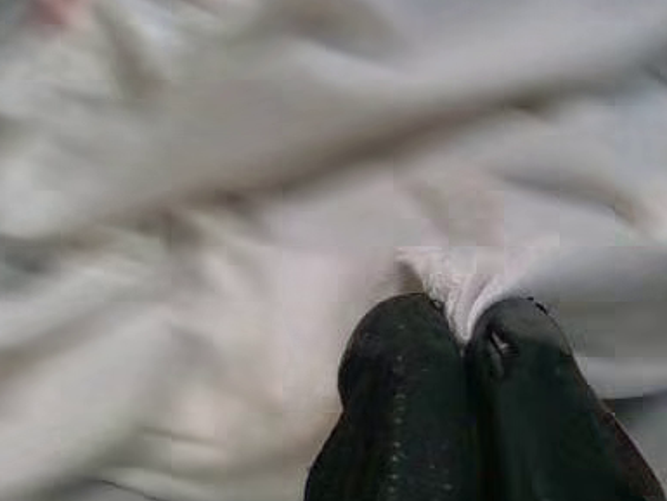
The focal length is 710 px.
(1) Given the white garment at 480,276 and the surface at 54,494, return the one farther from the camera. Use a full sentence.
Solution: Of the white garment at 480,276 and the surface at 54,494, the one farther from the camera is the surface at 54,494.
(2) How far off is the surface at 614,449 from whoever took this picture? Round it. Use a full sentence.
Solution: The depth of the surface at 614,449 is 0.06 m.
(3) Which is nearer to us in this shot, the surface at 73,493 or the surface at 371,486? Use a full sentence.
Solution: Looking at the surface at 73,493 and the surface at 371,486, the camera sits closer to the surface at 371,486.
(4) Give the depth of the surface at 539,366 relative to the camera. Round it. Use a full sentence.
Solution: From the viewpoint of this photo, the surface at 539,366 is 0.07 m away.
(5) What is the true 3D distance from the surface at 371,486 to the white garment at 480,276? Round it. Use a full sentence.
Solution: Between the surface at 371,486 and the white garment at 480,276, the distance is 0.04 m.
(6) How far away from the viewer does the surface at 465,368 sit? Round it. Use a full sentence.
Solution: From the lens, the surface at 465,368 is about 0.08 m away.
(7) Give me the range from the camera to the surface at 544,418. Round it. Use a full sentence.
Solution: The surface at 544,418 lies at roughly 0.06 m from the camera.
